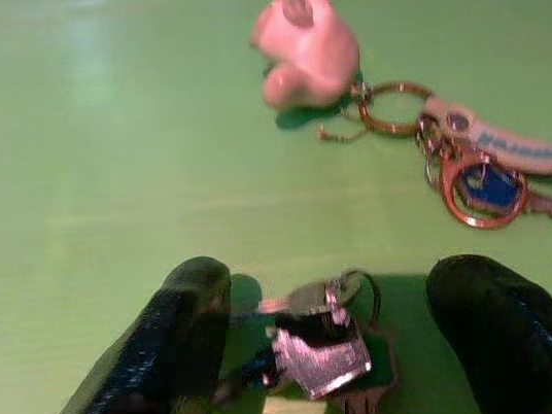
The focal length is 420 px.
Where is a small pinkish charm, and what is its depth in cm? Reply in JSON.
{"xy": [311, 45], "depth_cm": 12.5}
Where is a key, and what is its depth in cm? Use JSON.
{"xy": [359, 399], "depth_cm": 9.6}
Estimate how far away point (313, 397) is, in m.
0.10
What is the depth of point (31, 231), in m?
0.13
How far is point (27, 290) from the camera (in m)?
0.12
